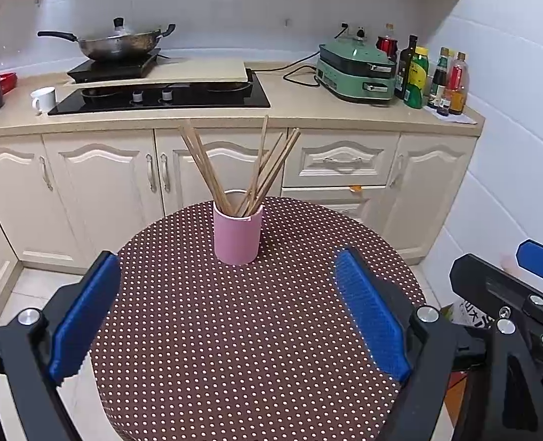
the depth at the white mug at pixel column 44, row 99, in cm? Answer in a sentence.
The white mug at pixel column 44, row 99 sits about 77.7 centimeters away.

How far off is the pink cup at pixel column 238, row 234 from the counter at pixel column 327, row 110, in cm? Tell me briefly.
Looks like 62.4 centimeters.

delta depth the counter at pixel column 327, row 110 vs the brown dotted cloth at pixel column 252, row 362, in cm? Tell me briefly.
Roughly 53.6 centimeters farther from the camera.

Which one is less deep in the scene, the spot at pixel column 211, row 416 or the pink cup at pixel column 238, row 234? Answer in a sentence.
The spot at pixel column 211, row 416 is closer.

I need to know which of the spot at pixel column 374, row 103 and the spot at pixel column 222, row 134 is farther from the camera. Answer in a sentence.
The spot at pixel column 374, row 103 is farther.

